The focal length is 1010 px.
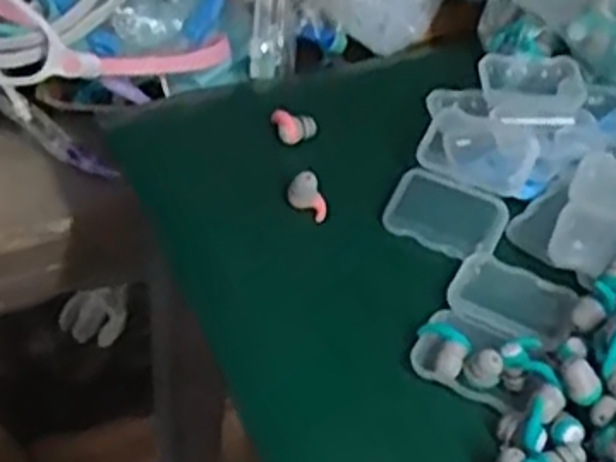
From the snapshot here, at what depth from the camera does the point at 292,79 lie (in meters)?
0.59

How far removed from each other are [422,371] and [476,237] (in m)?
0.08

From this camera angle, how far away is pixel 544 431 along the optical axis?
15.69 inches

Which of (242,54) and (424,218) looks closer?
(424,218)

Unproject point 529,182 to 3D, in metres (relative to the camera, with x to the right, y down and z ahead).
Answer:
(0.110, -0.024, 0.498)

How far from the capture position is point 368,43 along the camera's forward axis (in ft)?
2.02

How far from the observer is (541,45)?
0.55 m

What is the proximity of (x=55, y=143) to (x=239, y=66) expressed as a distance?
0.401 ft

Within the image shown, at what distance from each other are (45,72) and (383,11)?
20.9 centimetres

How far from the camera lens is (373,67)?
23.26 inches

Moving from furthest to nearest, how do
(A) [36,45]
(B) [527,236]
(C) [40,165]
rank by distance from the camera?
(C) [40,165] > (A) [36,45] > (B) [527,236]

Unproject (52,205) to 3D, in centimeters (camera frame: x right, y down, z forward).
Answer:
(-14.9, -1.5, 58.6)

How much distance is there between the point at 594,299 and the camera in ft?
1.43

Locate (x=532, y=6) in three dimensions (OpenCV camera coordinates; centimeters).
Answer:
(12.2, -12.2, 54.2)

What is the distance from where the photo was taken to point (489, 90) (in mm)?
536

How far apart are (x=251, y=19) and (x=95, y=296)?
36.6cm

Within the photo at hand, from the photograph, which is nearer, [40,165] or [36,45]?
[36,45]

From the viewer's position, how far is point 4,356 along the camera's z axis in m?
0.88

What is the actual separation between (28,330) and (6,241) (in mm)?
325

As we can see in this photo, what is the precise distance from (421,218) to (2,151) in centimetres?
28.4

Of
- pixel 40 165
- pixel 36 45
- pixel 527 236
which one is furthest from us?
pixel 40 165

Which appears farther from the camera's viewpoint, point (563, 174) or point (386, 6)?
point (386, 6)

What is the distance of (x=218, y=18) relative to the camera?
614 mm
